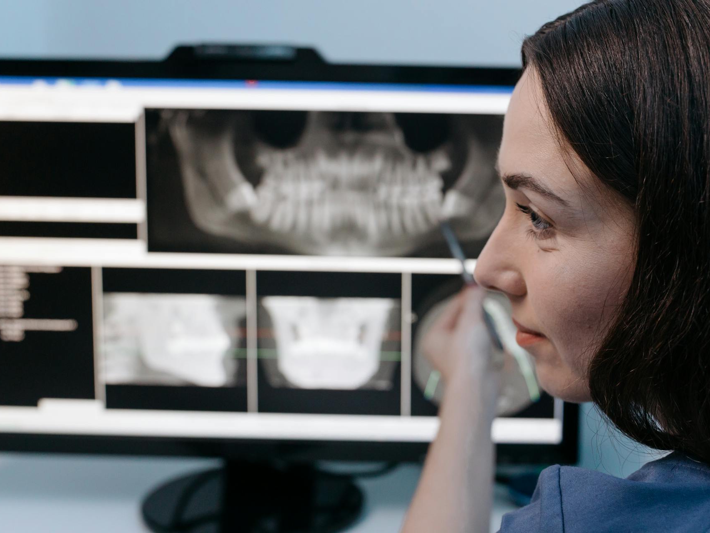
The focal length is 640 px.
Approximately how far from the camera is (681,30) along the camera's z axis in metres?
0.35

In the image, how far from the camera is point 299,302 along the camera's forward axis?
0.68m

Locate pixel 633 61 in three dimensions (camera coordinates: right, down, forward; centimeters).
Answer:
(15, -11, 35)

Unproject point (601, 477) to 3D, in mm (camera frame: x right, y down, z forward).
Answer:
(142, 122, 370)

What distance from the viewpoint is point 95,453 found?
0.70 metres

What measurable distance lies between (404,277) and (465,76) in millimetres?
214

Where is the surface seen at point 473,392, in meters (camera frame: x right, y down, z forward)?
(0.11, 0.12, 0.61)

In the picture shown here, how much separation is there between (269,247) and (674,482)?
44 centimetres

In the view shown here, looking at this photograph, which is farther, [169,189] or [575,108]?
[169,189]

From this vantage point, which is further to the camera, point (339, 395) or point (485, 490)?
point (339, 395)

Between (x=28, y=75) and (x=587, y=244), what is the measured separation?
572 mm

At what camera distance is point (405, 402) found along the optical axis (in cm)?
69

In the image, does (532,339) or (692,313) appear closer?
(692,313)

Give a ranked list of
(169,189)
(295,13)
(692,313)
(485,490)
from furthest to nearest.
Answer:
(295,13), (169,189), (485,490), (692,313)

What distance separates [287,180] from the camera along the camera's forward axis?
26.4 inches

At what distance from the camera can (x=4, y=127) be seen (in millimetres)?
665

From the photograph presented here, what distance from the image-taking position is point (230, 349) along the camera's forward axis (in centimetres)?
69

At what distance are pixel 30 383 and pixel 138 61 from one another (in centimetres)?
36

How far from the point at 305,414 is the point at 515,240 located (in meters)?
0.35

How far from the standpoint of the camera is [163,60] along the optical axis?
0.65 metres

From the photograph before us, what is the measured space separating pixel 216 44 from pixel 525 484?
590 millimetres

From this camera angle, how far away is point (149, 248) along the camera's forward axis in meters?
0.68

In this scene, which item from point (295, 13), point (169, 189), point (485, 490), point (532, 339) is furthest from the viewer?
point (295, 13)
